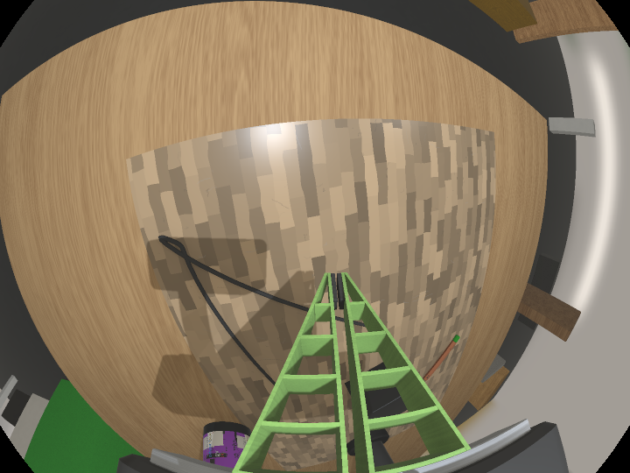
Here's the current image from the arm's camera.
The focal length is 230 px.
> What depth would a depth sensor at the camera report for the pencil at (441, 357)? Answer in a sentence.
It's 281 millimetres away.
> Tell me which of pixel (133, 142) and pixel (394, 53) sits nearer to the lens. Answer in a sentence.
Pixel (133, 142) is nearer the lens.
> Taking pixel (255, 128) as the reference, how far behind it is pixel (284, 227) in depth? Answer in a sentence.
It's 25 millimetres farther away.
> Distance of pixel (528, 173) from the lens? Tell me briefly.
247 millimetres, roughly.
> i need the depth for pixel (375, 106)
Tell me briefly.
Roughly 158 millimetres.
